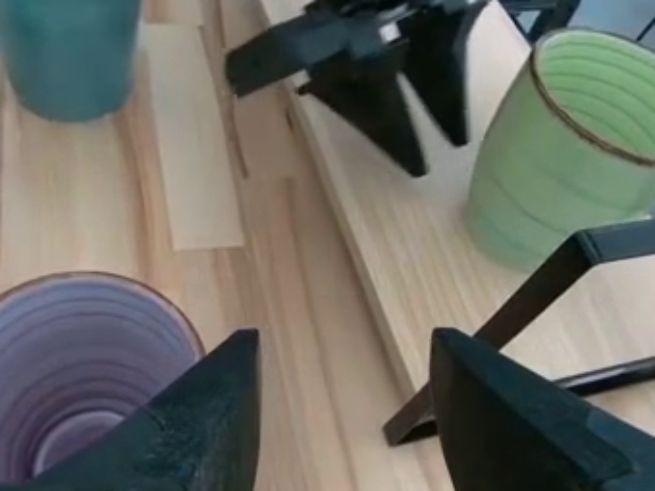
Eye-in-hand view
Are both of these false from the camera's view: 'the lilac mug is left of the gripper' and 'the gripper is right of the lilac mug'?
no
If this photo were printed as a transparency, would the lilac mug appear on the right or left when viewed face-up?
left
